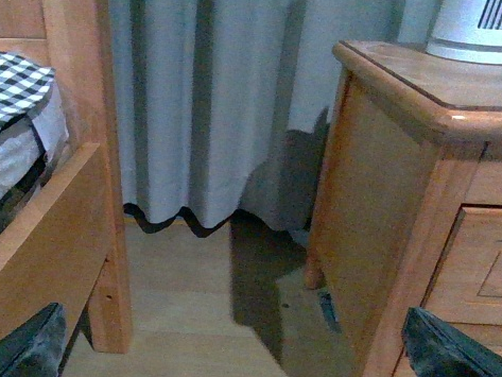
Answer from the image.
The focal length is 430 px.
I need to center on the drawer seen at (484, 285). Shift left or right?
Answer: Right
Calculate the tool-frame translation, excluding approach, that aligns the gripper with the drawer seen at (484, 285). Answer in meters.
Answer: 0.294 meters to the right / 0.197 meters down
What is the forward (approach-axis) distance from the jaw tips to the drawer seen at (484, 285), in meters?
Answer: Around 0.274 meters
